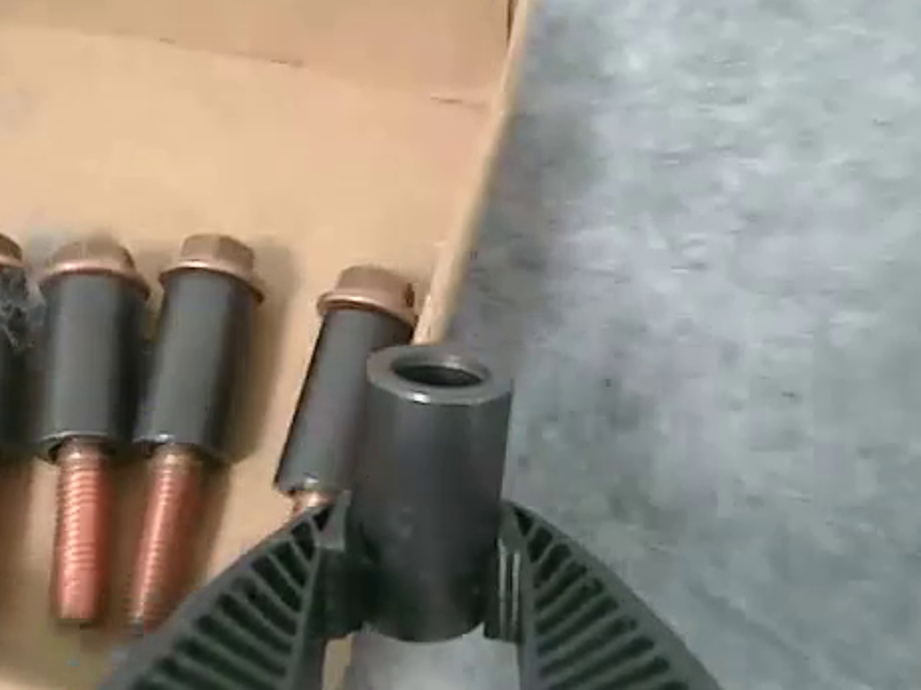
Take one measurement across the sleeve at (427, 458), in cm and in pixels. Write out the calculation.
Actual size ≈ 4.0 cm
Opposite edges: (411, 641), (438, 345)
Size in pixels = √((438 − 411)² + (641 − 345)²) = 297 px
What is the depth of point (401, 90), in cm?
24.5
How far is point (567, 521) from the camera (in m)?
0.179
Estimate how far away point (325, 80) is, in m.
0.248
